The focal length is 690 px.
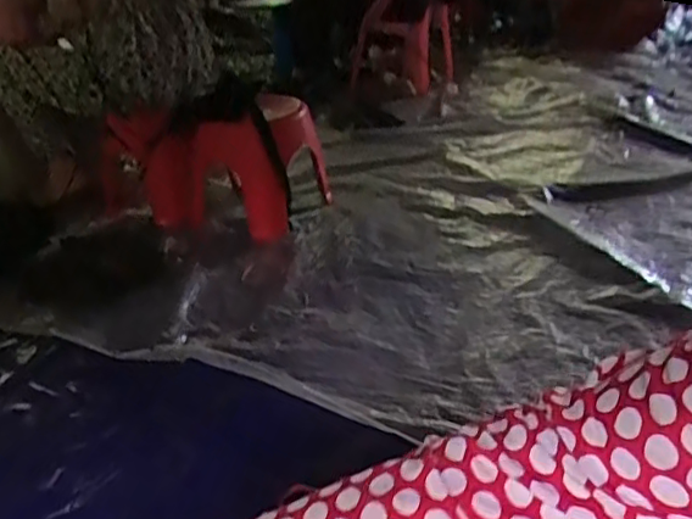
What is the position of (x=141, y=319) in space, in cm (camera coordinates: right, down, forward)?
(-42.7, 12.6, 144.7)

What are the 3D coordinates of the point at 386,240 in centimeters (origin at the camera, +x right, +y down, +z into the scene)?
(10.3, -4.8, 174.0)

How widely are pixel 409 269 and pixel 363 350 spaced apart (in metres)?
0.361

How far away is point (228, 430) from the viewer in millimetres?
1094

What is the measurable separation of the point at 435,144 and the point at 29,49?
133.3 cm

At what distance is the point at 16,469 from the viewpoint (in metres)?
1.090

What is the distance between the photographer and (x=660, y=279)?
4.945 feet

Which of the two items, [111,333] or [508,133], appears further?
[508,133]

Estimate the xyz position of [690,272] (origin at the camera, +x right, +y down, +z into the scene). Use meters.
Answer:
(0.748, 0.028, 1.502)

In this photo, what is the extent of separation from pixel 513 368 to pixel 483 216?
29.30 inches

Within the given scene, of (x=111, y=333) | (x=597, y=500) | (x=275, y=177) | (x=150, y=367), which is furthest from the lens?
(x=275, y=177)

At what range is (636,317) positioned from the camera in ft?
4.351

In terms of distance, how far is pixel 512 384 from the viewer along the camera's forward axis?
1.151 metres

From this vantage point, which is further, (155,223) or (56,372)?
(155,223)

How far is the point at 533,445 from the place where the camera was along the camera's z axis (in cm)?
27.9

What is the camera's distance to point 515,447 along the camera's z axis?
11.13 inches

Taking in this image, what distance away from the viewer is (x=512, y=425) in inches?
11.49

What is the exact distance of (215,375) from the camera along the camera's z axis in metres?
1.203

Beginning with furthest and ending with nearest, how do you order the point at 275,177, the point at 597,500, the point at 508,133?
the point at 508,133
the point at 275,177
the point at 597,500

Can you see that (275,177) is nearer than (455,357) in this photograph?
No

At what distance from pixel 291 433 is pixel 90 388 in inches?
17.48

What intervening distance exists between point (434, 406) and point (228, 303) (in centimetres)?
57.2

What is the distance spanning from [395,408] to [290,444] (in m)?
0.178
